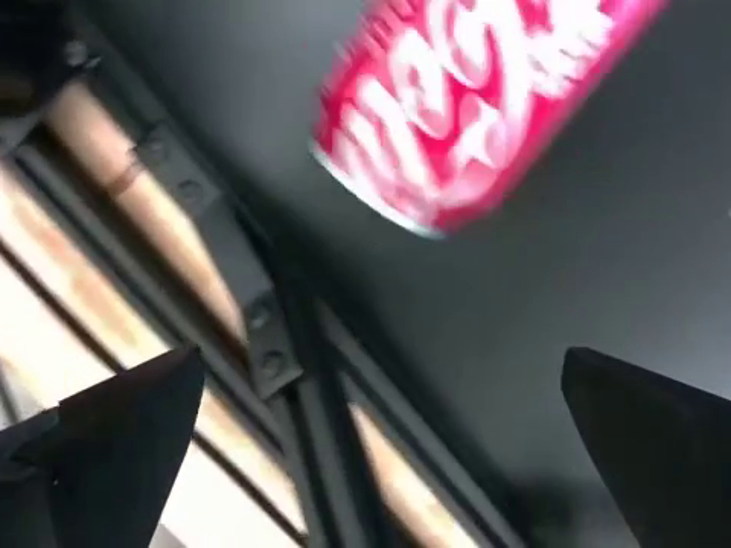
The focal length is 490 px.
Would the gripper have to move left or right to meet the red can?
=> right
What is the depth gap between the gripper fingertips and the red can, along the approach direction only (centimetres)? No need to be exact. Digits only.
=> 5
